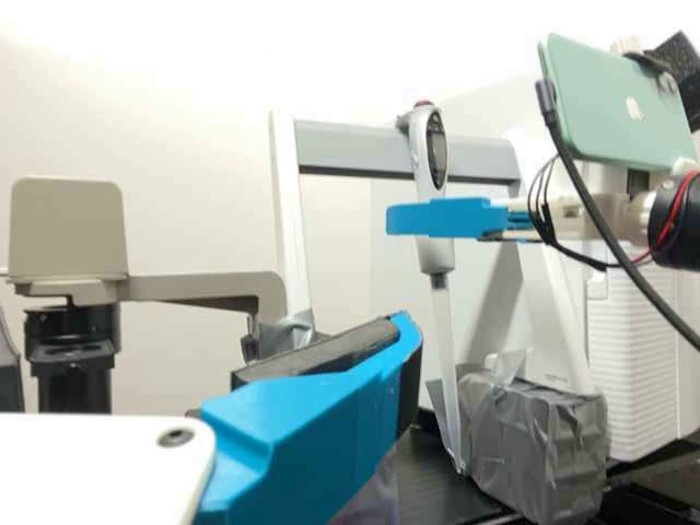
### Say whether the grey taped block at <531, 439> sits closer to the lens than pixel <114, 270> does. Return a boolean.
False

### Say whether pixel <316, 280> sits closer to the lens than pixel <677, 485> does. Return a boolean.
False

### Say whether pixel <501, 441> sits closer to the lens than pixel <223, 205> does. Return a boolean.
True

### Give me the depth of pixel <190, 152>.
1.013 metres

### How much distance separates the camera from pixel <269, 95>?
1.072 metres

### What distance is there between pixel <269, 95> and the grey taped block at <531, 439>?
0.893 metres

